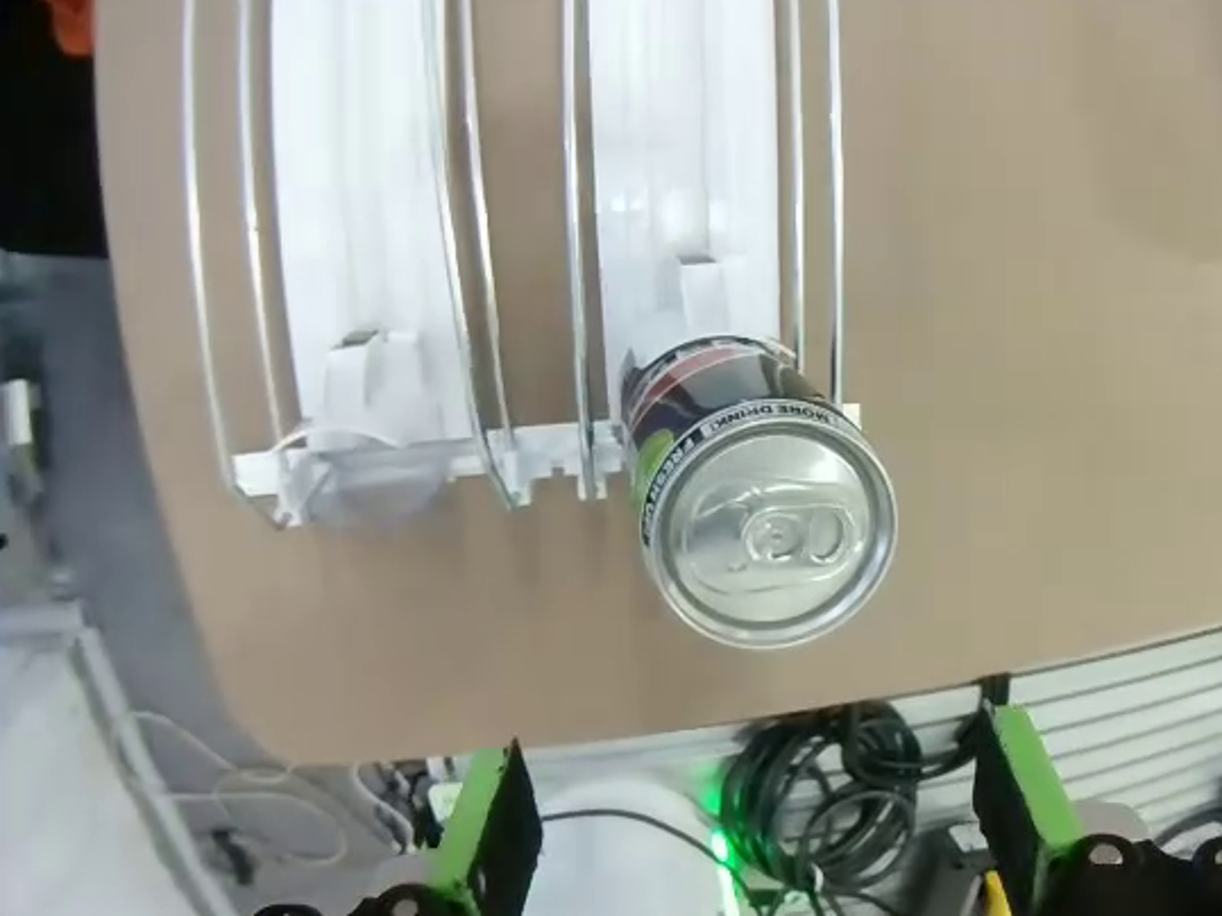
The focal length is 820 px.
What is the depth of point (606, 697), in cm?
35.5
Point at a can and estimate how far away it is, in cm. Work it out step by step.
Location: (765, 493)
Opposite edges: (635, 507), (884, 472)
Apparent size = sqrt((884 - 635)^2 + (507 - 472)^2) = 251 px
Real size: about 5.3 cm
Depth = focal length * real size / apparent size = 820 * 5.3 / 251 = 17.3 cm
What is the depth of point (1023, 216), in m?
0.31
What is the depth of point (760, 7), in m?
0.26
